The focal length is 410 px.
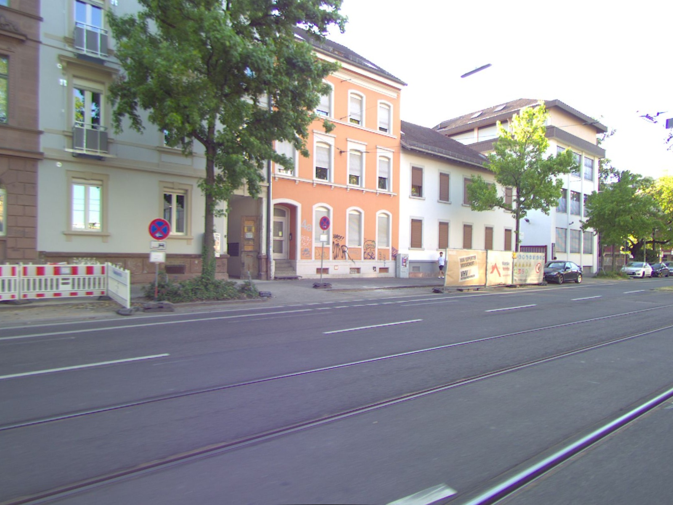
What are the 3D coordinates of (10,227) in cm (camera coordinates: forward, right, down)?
(1385, -1104, -83)

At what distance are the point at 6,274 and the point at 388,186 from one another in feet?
63.3

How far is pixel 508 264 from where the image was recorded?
76.8 ft

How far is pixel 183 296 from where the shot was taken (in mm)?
12401

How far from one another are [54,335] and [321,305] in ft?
21.6

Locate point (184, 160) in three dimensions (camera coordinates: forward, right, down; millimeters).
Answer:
(17475, -6474, -3758)

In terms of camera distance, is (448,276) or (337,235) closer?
(448,276)

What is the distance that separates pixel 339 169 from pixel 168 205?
30.5 feet

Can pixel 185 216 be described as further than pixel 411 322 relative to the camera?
Yes

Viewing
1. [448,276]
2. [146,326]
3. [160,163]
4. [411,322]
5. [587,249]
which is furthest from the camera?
[587,249]

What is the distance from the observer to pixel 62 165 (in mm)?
14813

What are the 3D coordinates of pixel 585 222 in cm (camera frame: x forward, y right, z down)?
(3791, 2250, -257)

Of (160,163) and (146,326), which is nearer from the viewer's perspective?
(146,326)

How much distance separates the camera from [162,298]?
1164cm

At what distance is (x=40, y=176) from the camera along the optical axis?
47.2 ft

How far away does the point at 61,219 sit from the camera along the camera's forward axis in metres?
14.8

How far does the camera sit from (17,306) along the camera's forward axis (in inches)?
430

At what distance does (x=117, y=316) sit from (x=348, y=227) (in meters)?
15.0

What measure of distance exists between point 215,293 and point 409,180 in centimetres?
1697

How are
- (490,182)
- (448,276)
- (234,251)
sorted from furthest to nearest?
(490,182) > (234,251) > (448,276)

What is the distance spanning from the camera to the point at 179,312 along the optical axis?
11.1 meters

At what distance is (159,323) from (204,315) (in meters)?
1.60

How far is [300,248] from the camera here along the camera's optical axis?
70.0 feet
